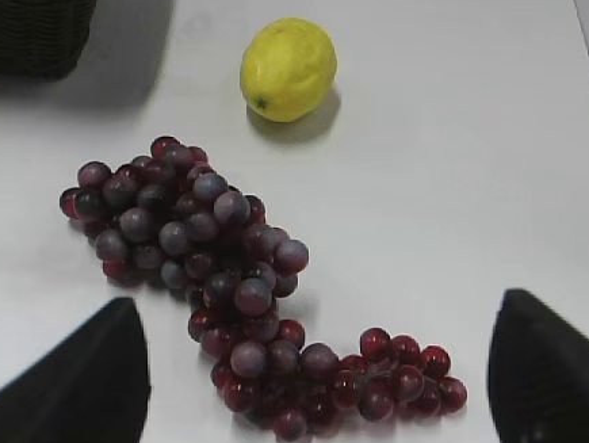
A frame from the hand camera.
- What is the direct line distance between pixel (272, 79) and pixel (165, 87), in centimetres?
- 8.4 cm.
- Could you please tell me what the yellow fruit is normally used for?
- It is normally used to add a sour flavour to food and drinks.
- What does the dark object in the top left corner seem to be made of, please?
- Dark woven wicker
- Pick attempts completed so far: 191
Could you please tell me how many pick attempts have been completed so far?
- 191 pick attempts
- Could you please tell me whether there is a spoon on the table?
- No, there is no spoon in view.
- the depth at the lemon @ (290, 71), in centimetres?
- 39.7 cm.
